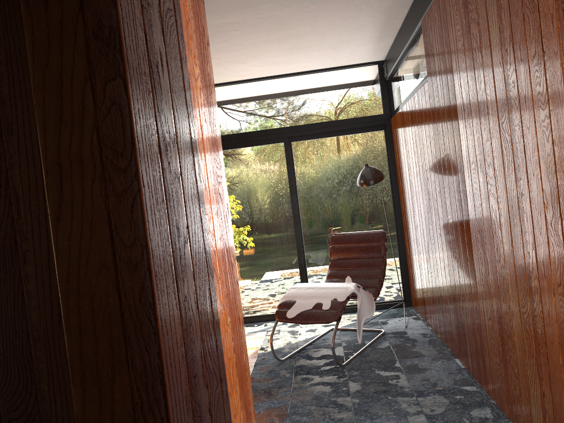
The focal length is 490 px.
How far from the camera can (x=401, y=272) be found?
203 inches

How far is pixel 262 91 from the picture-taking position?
5.16 meters

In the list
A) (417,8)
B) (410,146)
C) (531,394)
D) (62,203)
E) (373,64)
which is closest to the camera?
(62,203)

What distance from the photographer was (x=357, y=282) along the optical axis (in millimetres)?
4402

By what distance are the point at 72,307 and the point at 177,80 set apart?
1.72 feet

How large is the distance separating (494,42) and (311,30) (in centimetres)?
199

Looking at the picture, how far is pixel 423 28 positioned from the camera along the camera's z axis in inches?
131

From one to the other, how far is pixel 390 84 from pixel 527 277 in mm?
3316

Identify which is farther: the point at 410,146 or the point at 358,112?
the point at 358,112

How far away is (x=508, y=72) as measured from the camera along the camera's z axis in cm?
204

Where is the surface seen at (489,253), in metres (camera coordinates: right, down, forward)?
(1.08, 0.22, 2.53)

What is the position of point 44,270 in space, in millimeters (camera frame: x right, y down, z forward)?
(-673, 166, 1384)

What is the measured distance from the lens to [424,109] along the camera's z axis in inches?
140

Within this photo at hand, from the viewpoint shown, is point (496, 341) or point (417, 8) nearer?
point (496, 341)

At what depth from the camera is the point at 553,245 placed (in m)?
1.81

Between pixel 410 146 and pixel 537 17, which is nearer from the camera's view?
pixel 537 17

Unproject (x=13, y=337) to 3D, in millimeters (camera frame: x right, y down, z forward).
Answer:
(-768, 360, 1398)

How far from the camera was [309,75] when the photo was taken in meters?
5.12

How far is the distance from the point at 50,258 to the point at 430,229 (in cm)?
304

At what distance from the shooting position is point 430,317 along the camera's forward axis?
4245mm

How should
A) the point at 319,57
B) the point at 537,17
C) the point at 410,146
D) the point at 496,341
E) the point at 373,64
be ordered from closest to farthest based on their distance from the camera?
1. the point at 537,17
2. the point at 496,341
3. the point at 410,146
4. the point at 319,57
5. the point at 373,64

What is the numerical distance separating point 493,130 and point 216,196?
60.9 inches

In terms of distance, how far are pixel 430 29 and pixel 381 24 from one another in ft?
2.92
